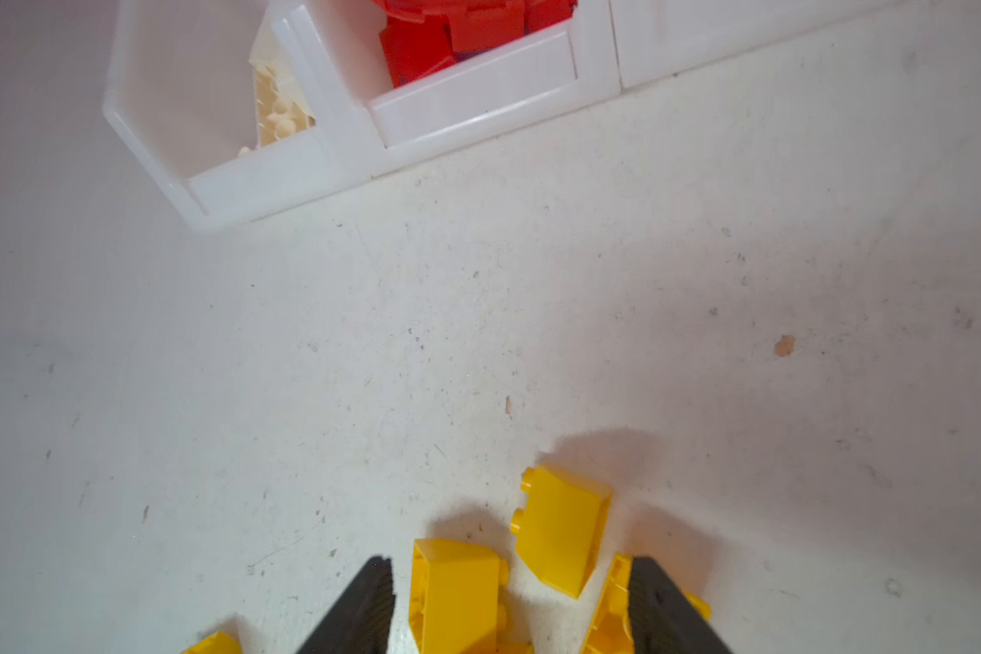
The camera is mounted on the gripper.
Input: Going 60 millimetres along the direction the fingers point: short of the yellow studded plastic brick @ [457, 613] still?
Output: no
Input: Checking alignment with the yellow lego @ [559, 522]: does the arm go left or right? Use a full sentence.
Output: Relative to the gripper, the yellow lego @ [559, 522] is on the right.
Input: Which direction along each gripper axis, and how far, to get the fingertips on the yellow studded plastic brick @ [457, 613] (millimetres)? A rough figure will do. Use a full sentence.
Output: In the gripper's frame, the offset from the fingertips to the yellow studded plastic brick @ [457, 613] is 16 millimetres left, 76 millimetres down and 41 millimetres forward.
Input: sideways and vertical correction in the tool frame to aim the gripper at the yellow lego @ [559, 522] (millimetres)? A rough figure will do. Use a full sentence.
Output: To line the gripper up with the yellow lego @ [559, 522] in its own frame, it should move 21 millimetres right and 32 millimetres down.
